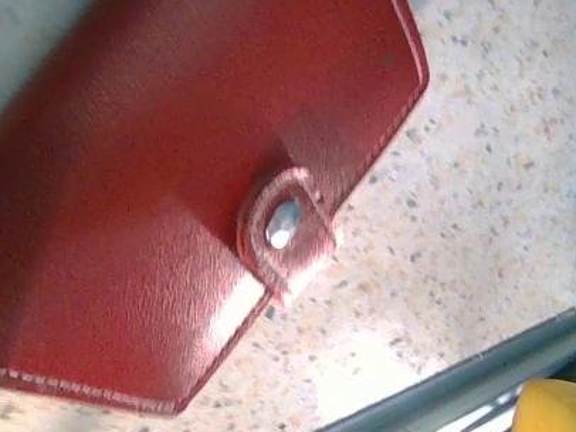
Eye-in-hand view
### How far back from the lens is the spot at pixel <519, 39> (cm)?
The camera is 18.0 centimetres from the spot at pixel <519, 39>.

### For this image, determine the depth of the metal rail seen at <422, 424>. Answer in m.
Approximately 0.274 metres.

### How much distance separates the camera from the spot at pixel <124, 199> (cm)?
The camera is 9.0 centimetres from the spot at pixel <124, 199>.

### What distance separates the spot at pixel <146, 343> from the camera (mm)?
The camera is 108 millimetres from the spot at pixel <146, 343>.

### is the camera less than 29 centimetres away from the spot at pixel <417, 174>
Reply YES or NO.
YES

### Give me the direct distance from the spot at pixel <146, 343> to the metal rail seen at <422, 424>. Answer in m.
Estimated: 0.204 metres.

